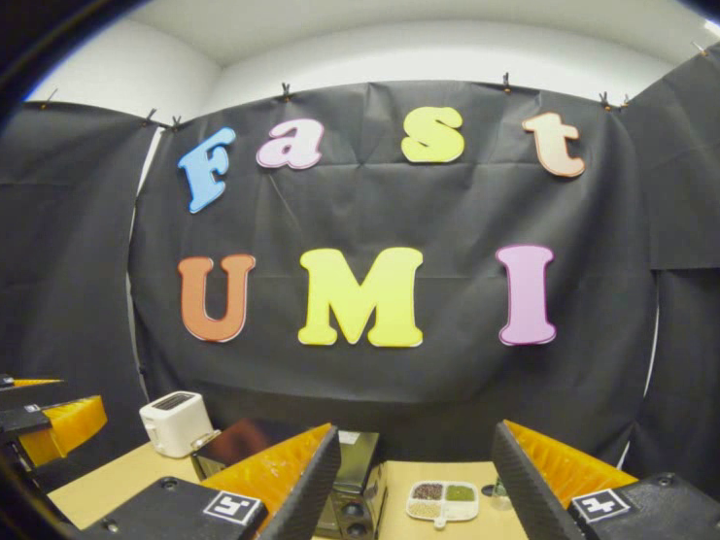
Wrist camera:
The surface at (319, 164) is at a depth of 95 centimetres.
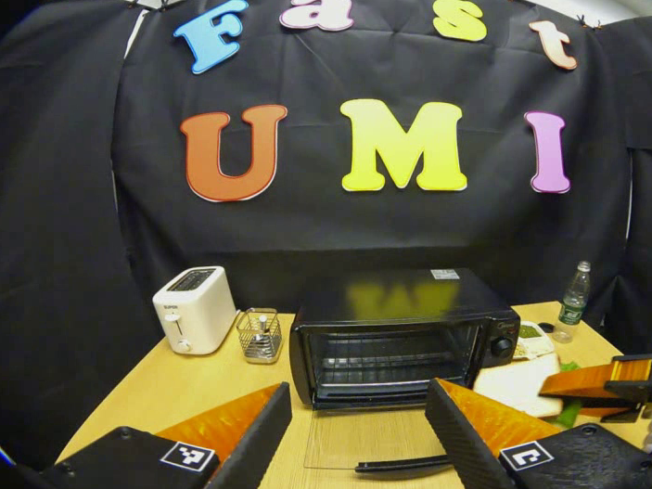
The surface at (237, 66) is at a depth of 68 centimetres.
